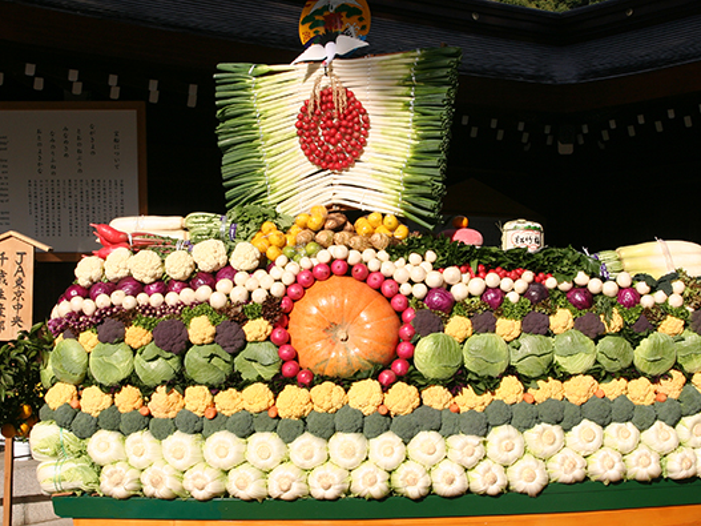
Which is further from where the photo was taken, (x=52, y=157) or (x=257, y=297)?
(x=52, y=157)

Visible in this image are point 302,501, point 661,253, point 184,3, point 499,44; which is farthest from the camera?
point 499,44

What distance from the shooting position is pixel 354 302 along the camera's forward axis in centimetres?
297

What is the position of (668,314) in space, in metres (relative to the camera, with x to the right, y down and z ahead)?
(1.78, 0.29, 3.19)

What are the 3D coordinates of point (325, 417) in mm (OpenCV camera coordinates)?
(-126, 779, 2919)

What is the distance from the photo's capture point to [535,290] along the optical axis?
3112 millimetres

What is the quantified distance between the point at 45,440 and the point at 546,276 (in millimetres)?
2780

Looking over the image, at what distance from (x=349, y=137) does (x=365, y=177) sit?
0.82ft

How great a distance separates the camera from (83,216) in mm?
5545

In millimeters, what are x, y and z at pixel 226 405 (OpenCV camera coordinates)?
(-623, 719, 2940)

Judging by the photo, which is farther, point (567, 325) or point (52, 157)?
point (52, 157)

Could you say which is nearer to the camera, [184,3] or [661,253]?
[661,253]

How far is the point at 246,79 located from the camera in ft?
11.6

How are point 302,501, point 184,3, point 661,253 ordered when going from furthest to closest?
point 184,3
point 661,253
point 302,501

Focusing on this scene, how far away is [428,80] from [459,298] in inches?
51.1

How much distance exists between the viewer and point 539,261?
3.19 m

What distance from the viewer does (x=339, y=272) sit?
3.07 meters

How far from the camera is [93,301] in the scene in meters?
3.07

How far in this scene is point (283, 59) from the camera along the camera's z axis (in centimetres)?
484

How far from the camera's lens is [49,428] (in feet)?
9.98

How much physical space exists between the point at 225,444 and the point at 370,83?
2.17 m

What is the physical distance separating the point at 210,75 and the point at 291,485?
3590mm

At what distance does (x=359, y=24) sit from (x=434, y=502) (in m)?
2.77
